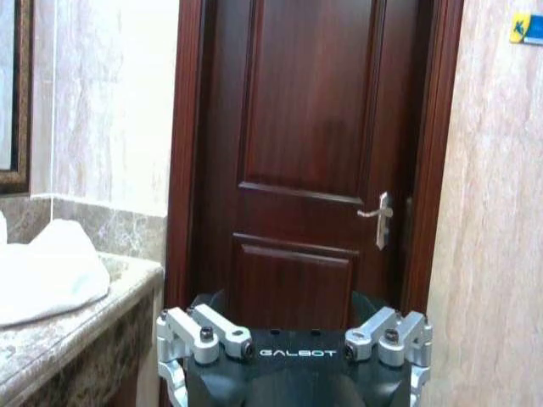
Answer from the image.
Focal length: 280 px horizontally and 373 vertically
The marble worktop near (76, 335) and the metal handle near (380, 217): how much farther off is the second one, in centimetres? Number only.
38.9
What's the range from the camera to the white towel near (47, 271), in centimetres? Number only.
52.4
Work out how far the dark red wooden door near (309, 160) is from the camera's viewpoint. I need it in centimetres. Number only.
86.6
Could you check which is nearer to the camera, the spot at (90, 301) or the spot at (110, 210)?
spot at (90, 301)
